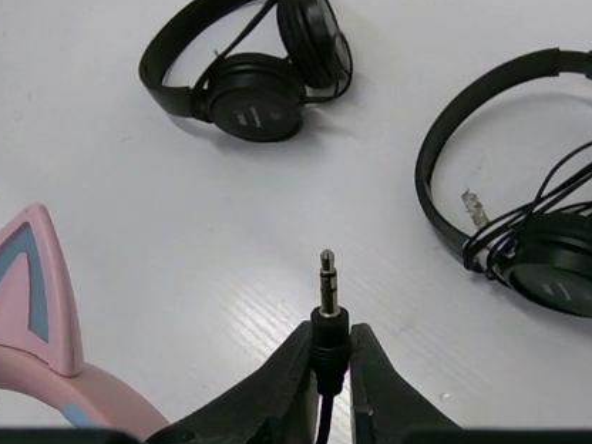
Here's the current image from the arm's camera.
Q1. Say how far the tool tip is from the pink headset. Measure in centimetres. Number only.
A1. 9.0

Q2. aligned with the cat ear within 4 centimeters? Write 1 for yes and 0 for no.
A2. 0

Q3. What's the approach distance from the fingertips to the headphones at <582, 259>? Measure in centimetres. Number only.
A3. 9.5

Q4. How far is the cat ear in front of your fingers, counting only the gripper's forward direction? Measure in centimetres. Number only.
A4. 0.8

